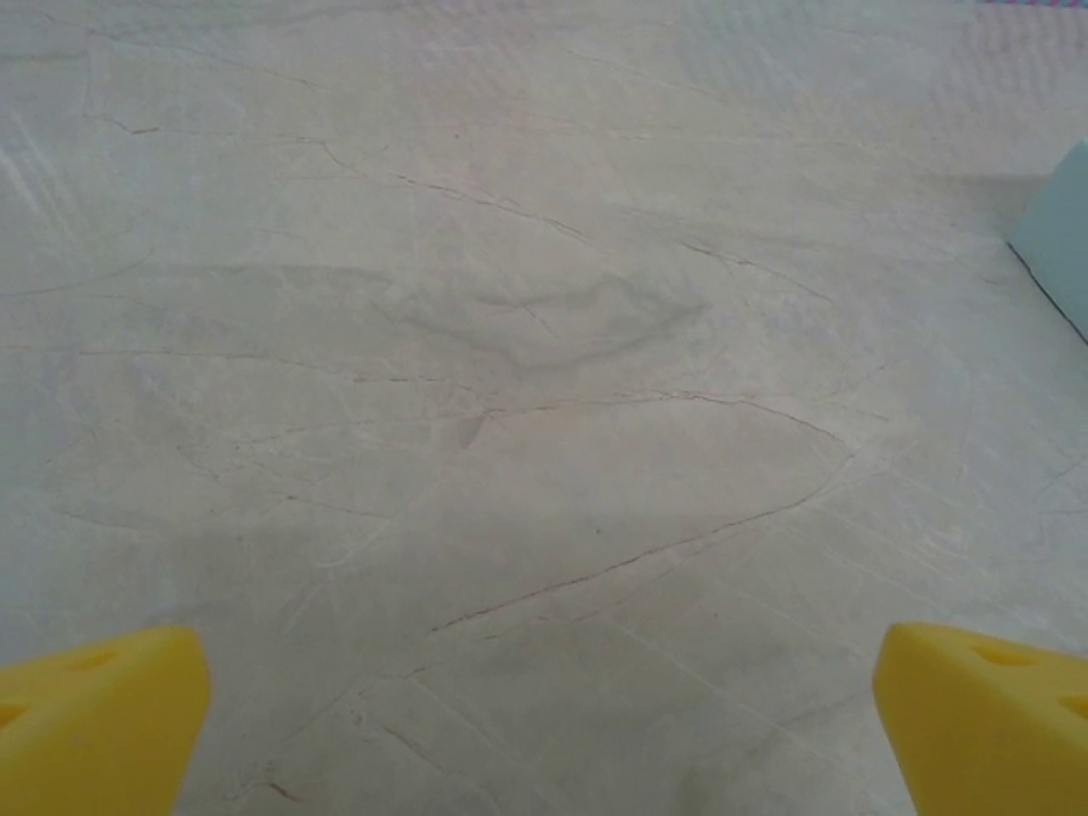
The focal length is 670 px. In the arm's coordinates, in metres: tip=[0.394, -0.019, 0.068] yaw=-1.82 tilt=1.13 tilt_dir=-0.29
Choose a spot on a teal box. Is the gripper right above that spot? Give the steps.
Teal box: at (1048, 238)
Spot straight below the gripper: (517, 744)
Gap right in the image ≈ 0.177 m
Gap up in the image ≈ 0.152 m
Image right, in the arm's axes = (cos(yaw), sin(yaw)) = (cos(-1.82), sin(-1.82)) = (-0.247, -0.969)
Image up, in the arm's axes = (-sin(yaw), cos(yaw)) = (0.969, -0.247)
Move = gap right · image right + gap up · image up = 0.177 · (-0.247, -0.969) + 0.152 · (0.969, -0.247) = (0.104, -0.209) m
Target = tip + move = (0.394, -0.019) + (0.104, -0.209) = (0.498, -0.228) m
Distance to move = √(0.104² + (-0.209)²) = 0.233 m
Lined up (within 0.02 m)? 0.233 ≥ 0.02, so no
